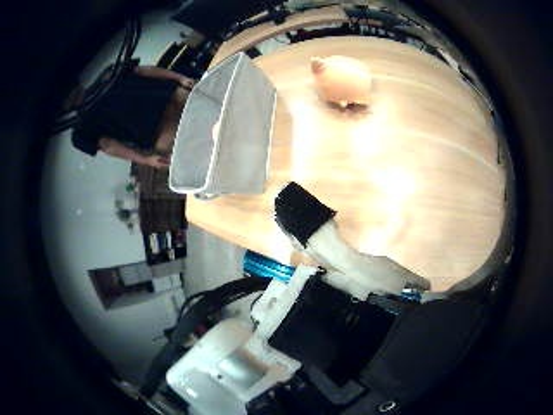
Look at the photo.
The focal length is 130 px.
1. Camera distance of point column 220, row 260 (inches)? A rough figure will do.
65 in
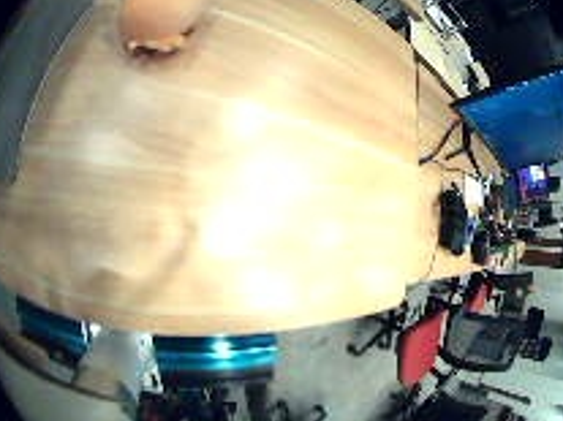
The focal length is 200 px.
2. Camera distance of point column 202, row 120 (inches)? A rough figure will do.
10 in
